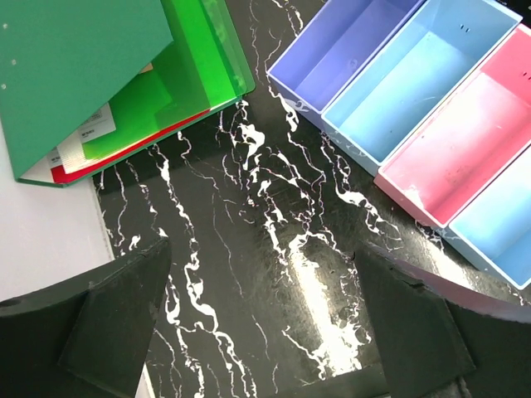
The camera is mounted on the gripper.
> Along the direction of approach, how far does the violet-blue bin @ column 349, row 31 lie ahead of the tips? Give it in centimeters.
31.5 cm
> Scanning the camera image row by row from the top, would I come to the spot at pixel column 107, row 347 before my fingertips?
No
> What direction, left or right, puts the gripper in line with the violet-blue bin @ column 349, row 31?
Right
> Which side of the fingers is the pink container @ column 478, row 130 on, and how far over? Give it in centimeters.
Right by 22.1 cm
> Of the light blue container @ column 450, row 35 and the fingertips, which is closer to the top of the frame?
The light blue container @ column 450, row 35
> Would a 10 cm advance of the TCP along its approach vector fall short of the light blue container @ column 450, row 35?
Yes
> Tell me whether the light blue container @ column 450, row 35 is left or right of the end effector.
Right
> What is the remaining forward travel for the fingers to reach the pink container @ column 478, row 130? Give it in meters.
0.192 m
